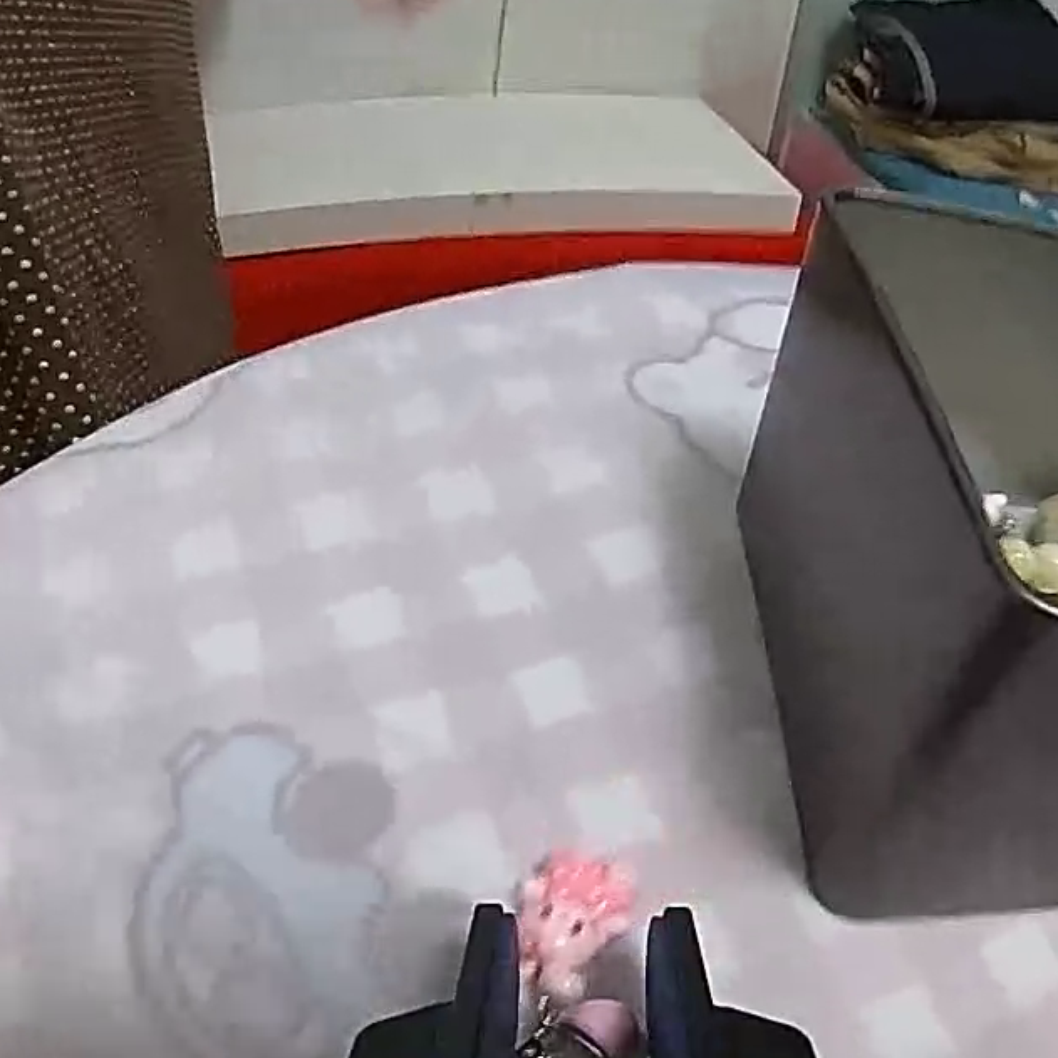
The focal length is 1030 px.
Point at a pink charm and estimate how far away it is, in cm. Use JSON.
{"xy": [574, 906], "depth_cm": 13.7}
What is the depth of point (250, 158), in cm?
94.0
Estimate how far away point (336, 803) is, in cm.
14.9
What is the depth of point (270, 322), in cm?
91.3
